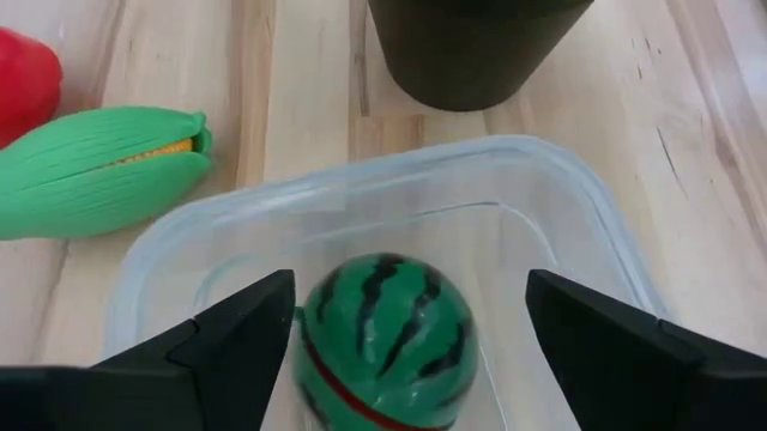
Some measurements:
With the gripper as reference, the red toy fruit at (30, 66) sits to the left.
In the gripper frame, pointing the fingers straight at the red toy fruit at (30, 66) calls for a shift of 7.0 inches to the left and 2.3 inches up.
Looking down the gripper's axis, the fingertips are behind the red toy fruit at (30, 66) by 3.9 inches.
